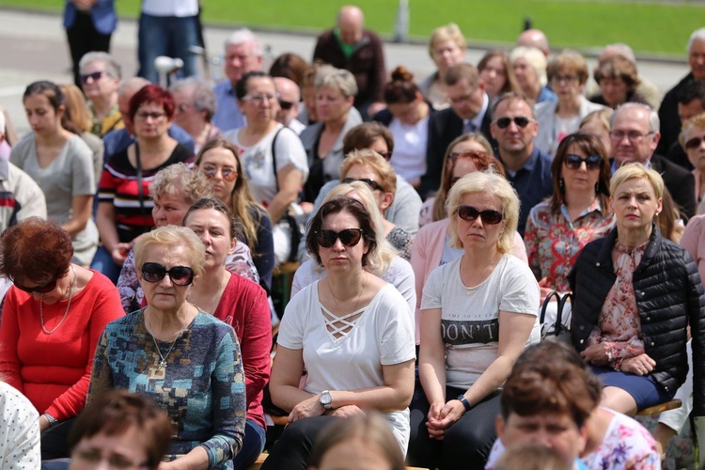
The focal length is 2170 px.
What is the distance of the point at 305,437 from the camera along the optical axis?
943cm

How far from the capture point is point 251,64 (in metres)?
20.7

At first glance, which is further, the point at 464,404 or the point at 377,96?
the point at 377,96

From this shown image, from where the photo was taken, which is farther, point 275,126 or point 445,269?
point 275,126

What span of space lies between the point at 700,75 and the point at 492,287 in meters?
8.67

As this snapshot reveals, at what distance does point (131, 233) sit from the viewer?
14672mm

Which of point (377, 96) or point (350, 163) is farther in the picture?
point (377, 96)

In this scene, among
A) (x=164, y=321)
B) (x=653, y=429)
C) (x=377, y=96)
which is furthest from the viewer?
(x=377, y=96)

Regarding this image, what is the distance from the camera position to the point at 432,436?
10.1m

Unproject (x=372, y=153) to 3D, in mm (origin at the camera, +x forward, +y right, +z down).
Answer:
(13367, 125, -502)

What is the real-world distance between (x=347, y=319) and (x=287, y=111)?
877 cm

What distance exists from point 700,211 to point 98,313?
4.64m

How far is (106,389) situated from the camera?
9.33 meters

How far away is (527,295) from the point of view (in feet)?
33.7

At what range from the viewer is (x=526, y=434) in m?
6.82

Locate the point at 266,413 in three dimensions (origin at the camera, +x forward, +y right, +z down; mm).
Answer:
(10992, -437, 904)

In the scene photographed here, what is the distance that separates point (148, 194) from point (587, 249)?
386 centimetres

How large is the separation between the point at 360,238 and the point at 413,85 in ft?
24.8

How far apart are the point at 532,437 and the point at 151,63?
54.6 feet

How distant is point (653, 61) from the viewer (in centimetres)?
4822

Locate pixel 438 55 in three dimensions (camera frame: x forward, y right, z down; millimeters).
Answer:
(21312, 846, -1762)

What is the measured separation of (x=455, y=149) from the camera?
43.3 ft

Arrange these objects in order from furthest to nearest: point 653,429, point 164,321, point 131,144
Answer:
point 131,144 > point 653,429 > point 164,321
